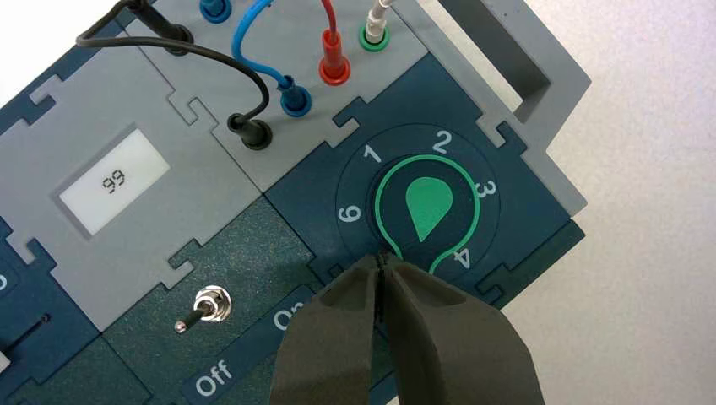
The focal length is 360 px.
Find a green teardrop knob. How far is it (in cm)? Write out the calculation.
Location: (429, 206)
Edge pixels: (388, 242), (467, 171)
Apparent size = sqrt((467 - 388)**2 + (242 - 171)**2) = 106 px
Actual size ~ 4.0 cm
Distance from the camera = focal length * actual size / apparent size = 360 * 4.0 / 106 = 13.6 cm
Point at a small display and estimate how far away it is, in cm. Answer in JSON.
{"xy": [115, 179], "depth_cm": 15.3}
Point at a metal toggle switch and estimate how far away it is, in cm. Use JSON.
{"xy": [211, 305], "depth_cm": 14.7}
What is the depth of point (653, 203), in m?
0.233
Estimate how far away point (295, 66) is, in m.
0.152
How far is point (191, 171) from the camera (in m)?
0.152
